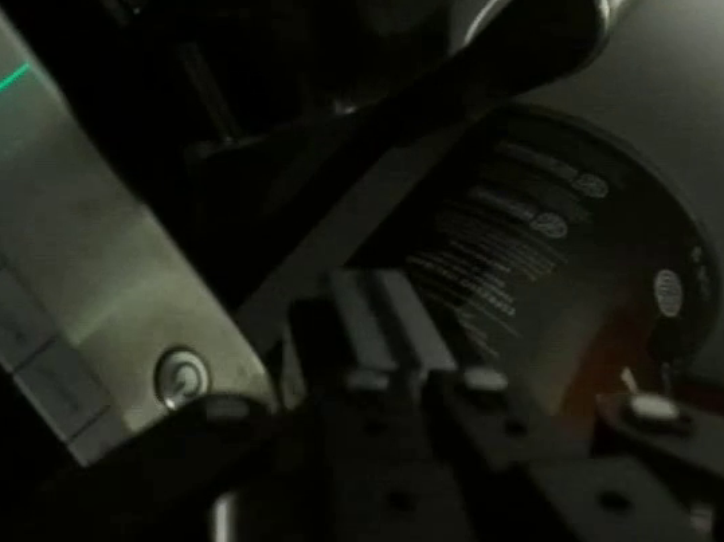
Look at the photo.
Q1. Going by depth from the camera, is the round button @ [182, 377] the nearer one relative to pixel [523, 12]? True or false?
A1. True.

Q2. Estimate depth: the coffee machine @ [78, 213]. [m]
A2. Measured from the camera, the coffee machine @ [78, 213] is 0.184 m away.

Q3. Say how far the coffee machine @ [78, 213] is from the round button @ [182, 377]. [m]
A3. Measured point to point, the coffee machine @ [78, 213] and the round button @ [182, 377] are 0.038 m apart.

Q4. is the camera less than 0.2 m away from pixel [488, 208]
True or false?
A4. False.

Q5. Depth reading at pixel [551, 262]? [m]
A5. The photo places pixel [551, 262] at a depth of 0.361 m.

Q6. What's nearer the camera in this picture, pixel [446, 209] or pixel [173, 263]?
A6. Pixel [446, 209] and pixel [173, 263] differ in depth, and the closer of them is pixel [173, 263].

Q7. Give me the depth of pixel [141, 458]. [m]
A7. The camera sees pixel [141, 458] at a depth of 0.109 m.

